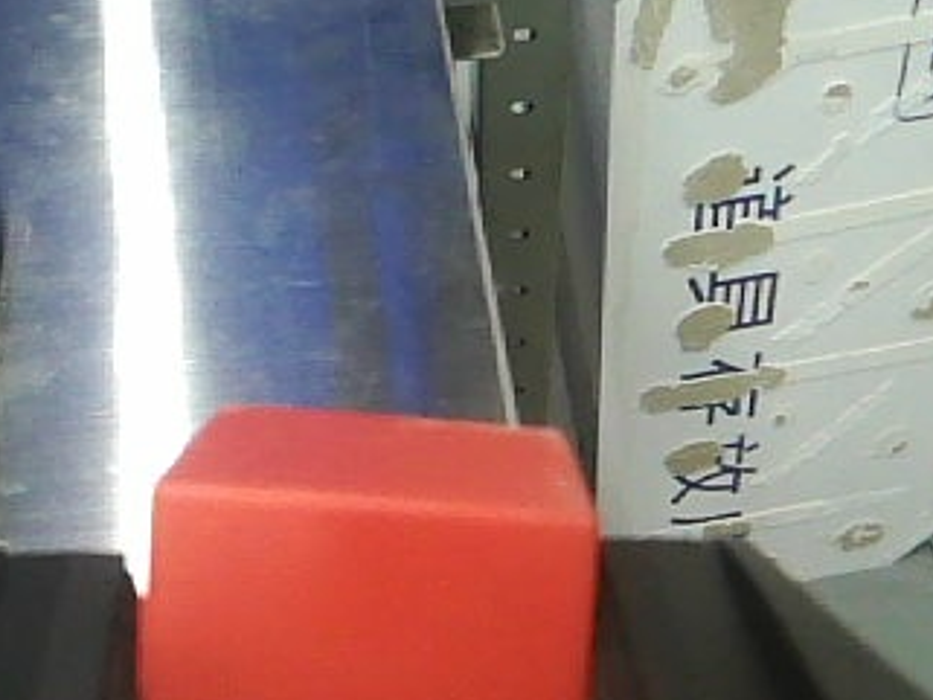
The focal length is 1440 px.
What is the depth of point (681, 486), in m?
1.09
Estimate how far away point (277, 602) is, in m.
0.10
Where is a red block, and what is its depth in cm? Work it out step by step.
Location: (367, 623)
Edge pixels: (141, 659), (584, 693)
Size in the image = √((584 − 141)² + (693 − 659)²) = 444 px
True size ≈ 3.0 cm
Distance from the camera = focal length × true size / size in the image = 1440 × 3.0 / 444 = 9.7 cm
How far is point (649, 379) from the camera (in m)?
1.01
